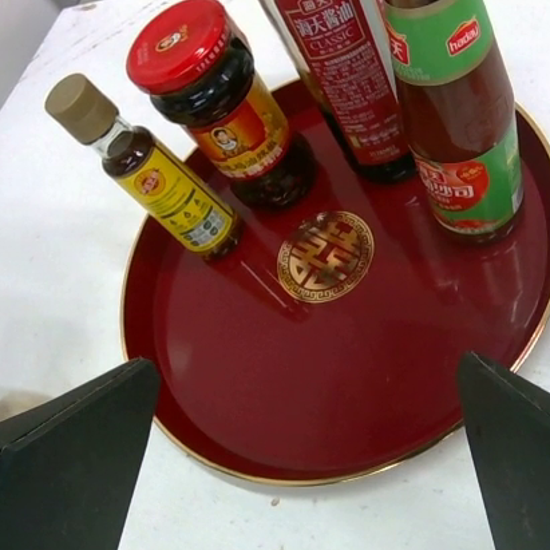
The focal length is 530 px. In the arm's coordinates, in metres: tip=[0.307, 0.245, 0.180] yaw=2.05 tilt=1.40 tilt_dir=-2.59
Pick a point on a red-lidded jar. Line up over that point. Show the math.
Red-lidded jar: at (189, 56)
Going straight down, the gripper lands at: (433, 471)
Error right in the image ≈ -0.073 m
Error up in the image ≈ 0.193 m
Image right, in the arm's axes = (cos(yaw), sin(yaw)) = (cos(2.05), sin(2.05)) = (-0.461, 0.887)
Image up, in the arm's axes = (-sin(yaw), cos(yaw)) = (-0.887, -0.461)
Move = error right · image right + error up · image up = -0.073 · (-0.461, 0.887) + 0.193 · (-0.887, -0.461) = (-0.138, -0.154) m
Target = tip + move = (0.307, 0.245) + (-0.138, -0.154) = (0.169, 0.091) m
Length of the move = √((-0.138)² + (-0.154)²) = 0.207 m
Lined up before moving (within 0.02 m)? 0.207 ≥ 0.02, so no
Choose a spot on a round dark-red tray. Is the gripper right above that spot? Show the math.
Round dark-red tray: at (287, 391)
Going straight down, the gripper lands at: (433, 471)
Error right in the image ≈ -0.082 m
Error up in the image ≈ 0.054 m
Image right, in the arm's axes = (cos(yaw), sin(yaw)) = (cos(2.05), sin(2.05)) = (-0.461, 0.887)
Image up, in the arm's axes = (-sin(yaw), cos(yaw)) = (-0.887, -0.461)
Move = error right · image right + error up · image up = -0.082 · (-0.461, 0.887) + 0.054 · (-0.887, -0.461) = (-0.010, -0.098) m
Target = tip + move = (0.307, 0.245) + (-0.010, -0.098) = (0.297, 0.147) m
Length of the move = √((-0.010)² + (-0.098)²) = 0.099 m
Lined up (within 0.02 m)? 0.099 ≥ 0.02, so no
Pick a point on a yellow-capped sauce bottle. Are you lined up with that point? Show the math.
Yellow-capped sauce bottle: at (162, 184)
Going straight down, the gripper lands at: (433, 471)
Error right in the image ≈ -0.128 m
Error up in the image ≈ 0.167 m
Image right, in the arm's axes = (cos(yaw), sin(yaw)) = (cos(2.05), sin(2.05)) = (-0.461, 0.887)
Image up, in the arm's axes = (-sin(yaw), cos(yaw)) = (-0.887, -0.461)
Move = error right · image right + error up · image up = -0.128 · (-0.461, 0.887) + 0.167 · (-0.887, -0.461) = (-0.089, -0.191) m
Target = tip + move = (0.307, 0.245) + (-0.089, -0.191) = (0.218, 0.054) m
Length of the move = √((-0.089)² + (-0.191)²) = 0.211 m
Lined up (within 0.02 m)? 0.211 ≥ 0.02, so no
